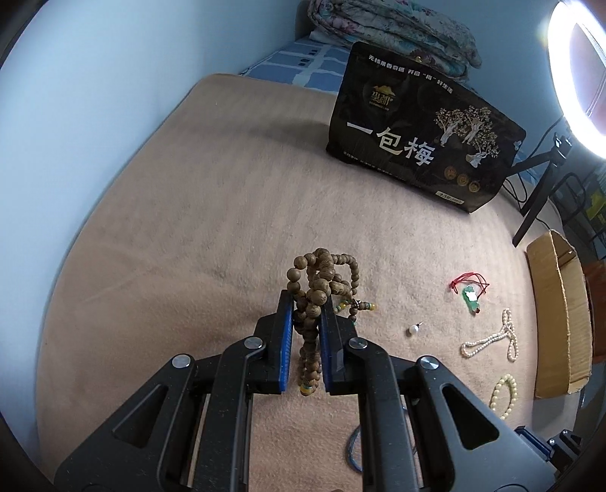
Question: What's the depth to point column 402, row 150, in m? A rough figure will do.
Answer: Approx. 0.24 meters.

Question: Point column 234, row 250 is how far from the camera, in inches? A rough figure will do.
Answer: Approx. 8 inches.

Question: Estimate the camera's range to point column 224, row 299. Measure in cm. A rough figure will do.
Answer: Approx. 17 centimeters.

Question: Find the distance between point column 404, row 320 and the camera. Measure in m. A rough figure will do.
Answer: Approx. 0.19 meters.

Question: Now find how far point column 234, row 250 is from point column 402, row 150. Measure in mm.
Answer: Approx. 212 millimeters.

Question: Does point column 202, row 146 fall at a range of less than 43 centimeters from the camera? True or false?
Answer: True.

